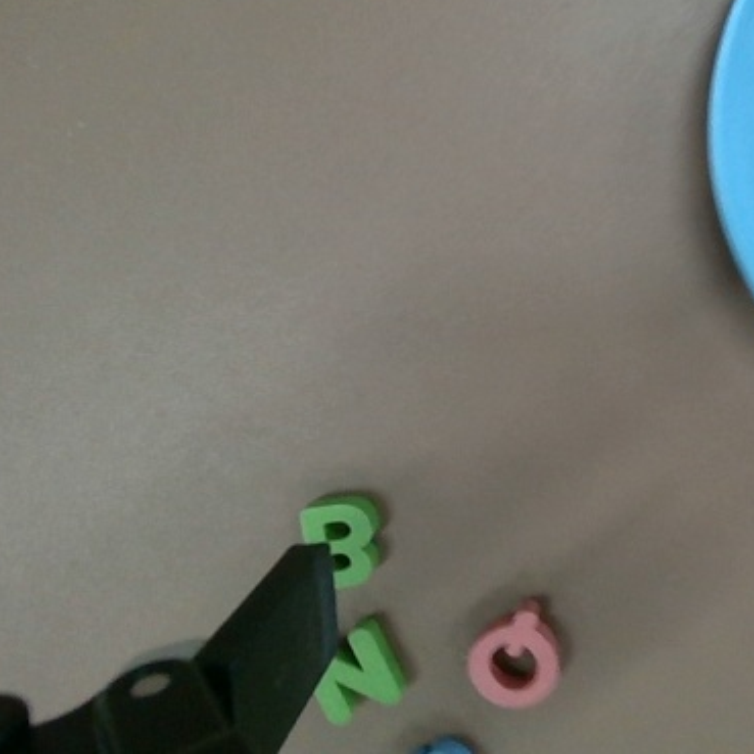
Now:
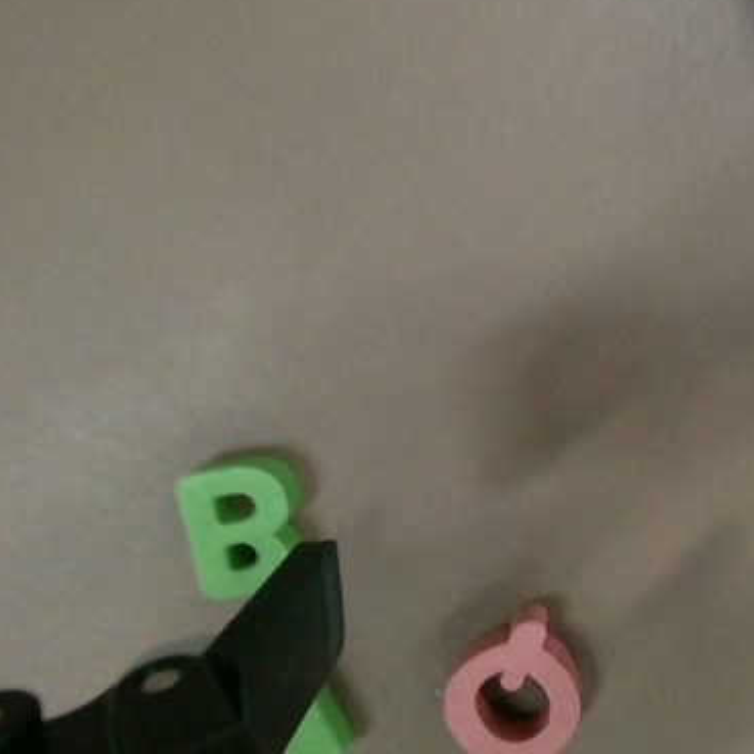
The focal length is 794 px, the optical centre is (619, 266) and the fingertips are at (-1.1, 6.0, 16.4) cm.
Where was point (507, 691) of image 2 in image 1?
[511, 657]
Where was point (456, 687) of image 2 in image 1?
[477, 653]
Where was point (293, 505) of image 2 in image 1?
[374, 529]
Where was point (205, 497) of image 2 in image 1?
[318, 523]
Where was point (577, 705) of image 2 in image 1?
[557, 669]
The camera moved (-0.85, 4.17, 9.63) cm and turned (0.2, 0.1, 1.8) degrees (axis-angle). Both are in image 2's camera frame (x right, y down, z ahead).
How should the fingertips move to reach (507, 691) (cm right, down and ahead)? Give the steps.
Same point in image 1: (511, 657)
Lens distortion: small
Without the rotation = (511, 657) rotated by (-0.2, -0.1, -1.8) degrees = (522, 664)
Parallax in y = 664 - 691 = -27 px
Pixels from centre = 664 - 266 = 398 px
Depth = (focal length × move down - pixels from centre × move ahead) / parallax = (794 × 4.17 - 398 × 9.63) / (-27) = (3310.98 - 3832.74) / (-27) = -521.76 / (-27) = 19.3 cm
Right of the camera = (x - centre x) × depth / focal length = (507 - 619) × 19.3 / 794 = -2.7 cm
Down from the camera = (y - centre y) × depth / focal length = (691 - 266) × 19.3 / 794 = 10.3 cm
From the fingertips = (right, down, depth) - fingertips = (-2.7, 10.3, 19.3) - (-1.1, 6.0, 16.4) = (-1.6, 4.3, 2.9) cm
Would the fingertips close on that exact spot? no
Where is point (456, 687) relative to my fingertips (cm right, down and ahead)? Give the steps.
Same point in image 1: (477, 653)
Lens distortion: small
Without the rotation = (477, 653) rotated by (-0.2, -0.1, -1.8) degrees = (488, 661)
Parallax in x = 488 - 456 = 32 px
Pixels from centre = 488 - 619 = -131 px
Depth = (focal length × move right - pixels from centre × move ahead) / parallax = (794 × (-0.85) - (-131) × 9.63) / 32 = (-674.9 - (-1261.53)) / 32 = 586.63 / 32 = 18.3 cm
Right of the camera = (x - centre x) × depth / focal length = (456 - 619) × 18.3 / 794 = -3.8 cm
Down from the camera = (y - centre y) × depth / focal length = (687 - 266) × 18.3 / 794 = 9.7 cm
From the fingertips = (right, down, depth) - fingertips = (-3.8, 9.7, 18.3) - (-1.1, 6.0, 16.4) = (-2.7, 3.7, 1.9) cm
Would the fingertips close on that exact spot? no
